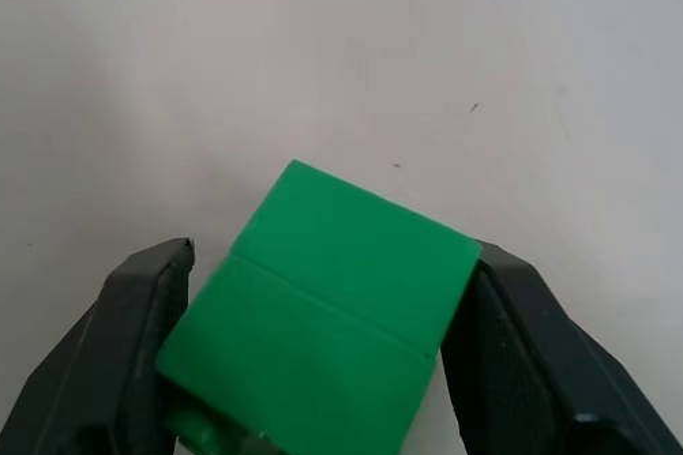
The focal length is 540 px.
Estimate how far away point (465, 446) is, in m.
0.08
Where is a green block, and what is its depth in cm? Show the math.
Position in the image: (308, 339)
Edge pixels: (198, 296), (421, 394)
Apparent span = sqrt((421 - 198)^2 + (394 - 296)^2) = 244 px
Physical span: about 3.3 cm
Distance from the camera = focal length * physical span / apparent span = 540 * 3.3 / 244 = 7.3 cm
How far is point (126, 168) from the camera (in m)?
0.12
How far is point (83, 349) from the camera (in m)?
0.07
